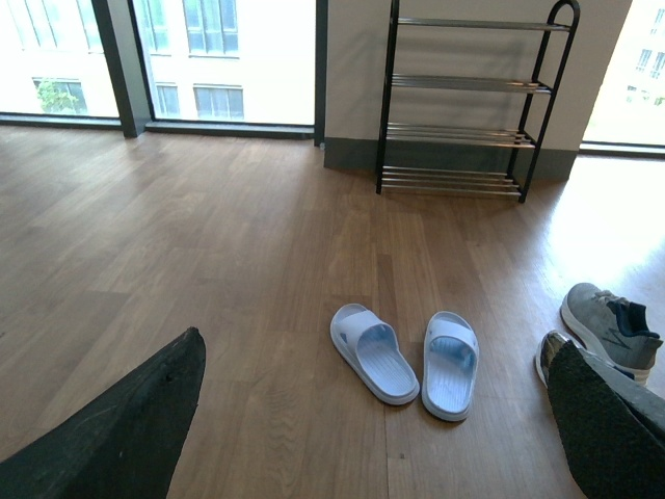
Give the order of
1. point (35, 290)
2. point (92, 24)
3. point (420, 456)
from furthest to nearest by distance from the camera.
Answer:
point (92, 24) → point (35, 290) → point (420, 456)

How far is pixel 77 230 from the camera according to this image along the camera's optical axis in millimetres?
1160

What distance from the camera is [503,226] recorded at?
4.022 ft

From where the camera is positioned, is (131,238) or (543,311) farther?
(131,238)

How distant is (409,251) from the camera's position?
42.90 inches

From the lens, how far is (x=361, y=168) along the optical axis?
5.234 ft

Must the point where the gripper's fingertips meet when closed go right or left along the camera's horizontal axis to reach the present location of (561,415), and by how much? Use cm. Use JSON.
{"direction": "right", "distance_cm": 4.2}

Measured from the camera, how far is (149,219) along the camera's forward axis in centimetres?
121.6

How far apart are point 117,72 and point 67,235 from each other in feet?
3.411

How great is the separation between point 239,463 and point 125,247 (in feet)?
2.330

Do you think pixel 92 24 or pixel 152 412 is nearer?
pixel 152 412

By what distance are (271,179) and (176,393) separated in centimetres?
146.3

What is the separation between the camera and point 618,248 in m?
1.130

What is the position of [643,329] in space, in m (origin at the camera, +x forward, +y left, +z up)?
(0.731, -0.555, -0.131)

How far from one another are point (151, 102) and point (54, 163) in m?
0.601

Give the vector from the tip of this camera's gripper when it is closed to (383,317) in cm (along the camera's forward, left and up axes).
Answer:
(76.2, -9.9, -10.8)

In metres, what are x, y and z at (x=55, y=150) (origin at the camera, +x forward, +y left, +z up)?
(1.746, 1.175, 0.447)

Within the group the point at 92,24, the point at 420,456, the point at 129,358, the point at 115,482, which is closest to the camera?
the point at 115,482

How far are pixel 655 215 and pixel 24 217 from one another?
6.387ft

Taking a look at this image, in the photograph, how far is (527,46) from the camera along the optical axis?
130.4cm

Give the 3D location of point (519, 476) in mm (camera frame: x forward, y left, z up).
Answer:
(586, -267, -315)

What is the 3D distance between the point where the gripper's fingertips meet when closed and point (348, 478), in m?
0.559

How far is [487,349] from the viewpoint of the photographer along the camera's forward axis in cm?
79.3

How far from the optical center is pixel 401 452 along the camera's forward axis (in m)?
0.617

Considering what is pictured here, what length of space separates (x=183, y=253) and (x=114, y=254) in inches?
6.91

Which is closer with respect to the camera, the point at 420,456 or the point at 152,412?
the point at 152,412

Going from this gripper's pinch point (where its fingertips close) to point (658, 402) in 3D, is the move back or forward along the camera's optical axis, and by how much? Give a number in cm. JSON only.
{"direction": "back", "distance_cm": 2.7}
